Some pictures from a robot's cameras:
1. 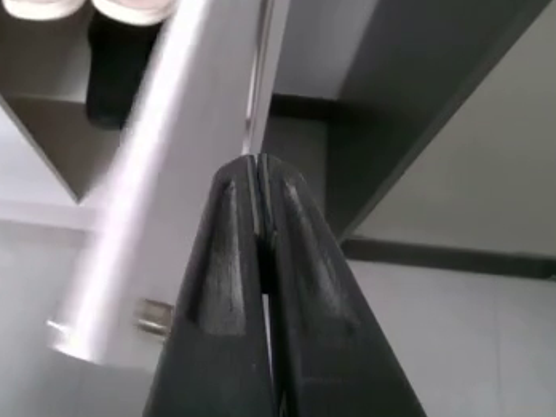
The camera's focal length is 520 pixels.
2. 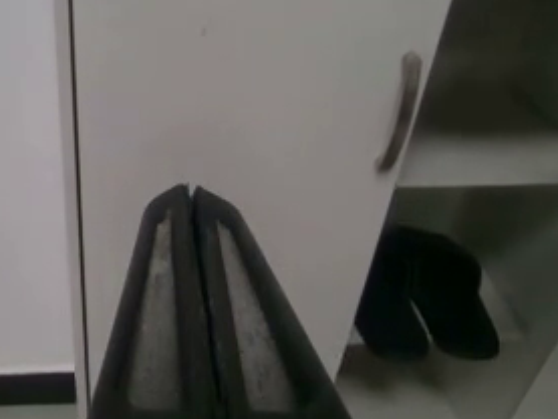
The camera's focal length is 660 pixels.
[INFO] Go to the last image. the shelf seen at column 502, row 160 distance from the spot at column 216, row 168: 308 mm
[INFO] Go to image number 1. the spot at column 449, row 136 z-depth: 542 mm
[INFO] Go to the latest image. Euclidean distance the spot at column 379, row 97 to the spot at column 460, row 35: 345 mm
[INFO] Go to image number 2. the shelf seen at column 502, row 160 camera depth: 657 mm
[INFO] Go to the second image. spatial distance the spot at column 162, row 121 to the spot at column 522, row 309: 512 mm
